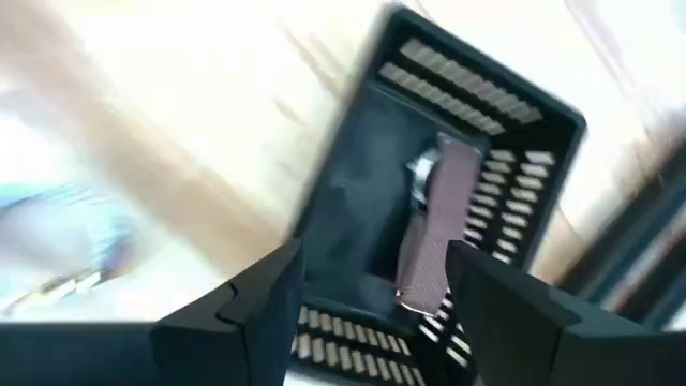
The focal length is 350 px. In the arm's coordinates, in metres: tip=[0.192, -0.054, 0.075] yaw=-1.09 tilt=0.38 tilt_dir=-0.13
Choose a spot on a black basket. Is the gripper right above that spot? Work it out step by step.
Black basket: pixel (359, 193)
Where the gripper would land: (327, 221)
Offset right in the picture ≈ 0.017 m
Offset up in the picture ≈ 0.016 m
Picture right, in the arm's axes = (cos(yaw), sin(yaw)) = (cos(-1.09), sin(-1.09)) = (0.462, -0.887)
Picture up, in the arm's axes = (-sin(yaw), cos(yaw)) = (0.887, 0.462)
Move = offset right × picture right + offset up × picture up = 0.017 × (0.462, -0.887) + 0.016 × (0.887, 0.462) = (0.022, -0.008) m
New position = tip + move = (0.192, -0.054) + (0.022, -0.008) = (0.214, -0.062) m
Length of the move = √(0.022² + (-0.008)²) = 0.023 m
Lined up (within 0.02 m)? 0.023 ≥ 0.02, so no
